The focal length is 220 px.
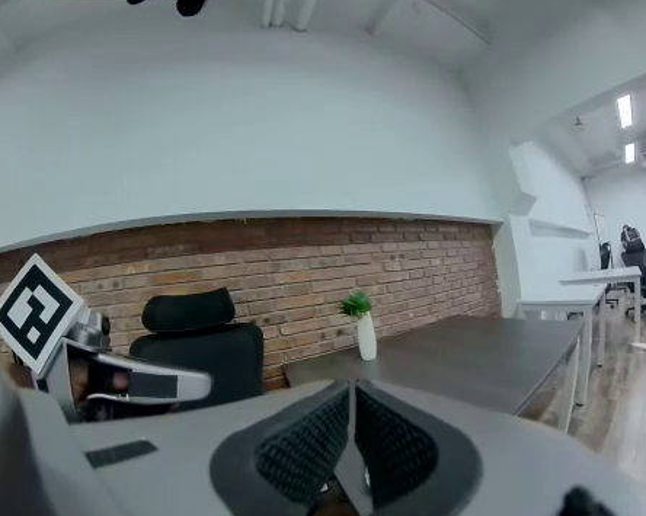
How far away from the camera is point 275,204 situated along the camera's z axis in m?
0.95

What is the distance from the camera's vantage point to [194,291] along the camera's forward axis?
3.015 ft

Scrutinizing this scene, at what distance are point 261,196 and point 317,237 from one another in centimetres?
35.1

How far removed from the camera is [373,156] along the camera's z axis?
116.2 cm

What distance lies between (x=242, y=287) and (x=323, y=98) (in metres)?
1.12

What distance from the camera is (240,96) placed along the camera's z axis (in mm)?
983

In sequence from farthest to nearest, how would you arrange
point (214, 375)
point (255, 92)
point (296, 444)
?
point (255, 92), point (214, 375), point (296, 444)

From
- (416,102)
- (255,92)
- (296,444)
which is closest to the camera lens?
(296,444)

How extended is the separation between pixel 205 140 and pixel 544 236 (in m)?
3.77

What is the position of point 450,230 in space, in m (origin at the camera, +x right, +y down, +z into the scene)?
(0.934, -0.216, 1.459)

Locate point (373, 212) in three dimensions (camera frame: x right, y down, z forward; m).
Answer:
(0.261, -0.241, 1.128)

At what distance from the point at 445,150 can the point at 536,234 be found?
1.92 meters

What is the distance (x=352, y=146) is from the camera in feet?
3.70

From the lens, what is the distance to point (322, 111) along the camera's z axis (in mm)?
1110

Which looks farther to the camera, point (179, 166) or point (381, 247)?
point (381, 247)

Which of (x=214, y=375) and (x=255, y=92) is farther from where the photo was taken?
(x=255, y=92)

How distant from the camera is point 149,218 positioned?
79.4 centimetres

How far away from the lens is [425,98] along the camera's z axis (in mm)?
1450

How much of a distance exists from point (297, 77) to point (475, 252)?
69.40 inches

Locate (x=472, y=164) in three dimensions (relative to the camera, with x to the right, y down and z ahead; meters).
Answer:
(1.193, -0.786, 1.489)

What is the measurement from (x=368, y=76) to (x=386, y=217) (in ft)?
3.44

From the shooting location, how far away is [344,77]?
1211 mm

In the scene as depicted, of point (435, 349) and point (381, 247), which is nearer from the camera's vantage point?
point (435, 349)
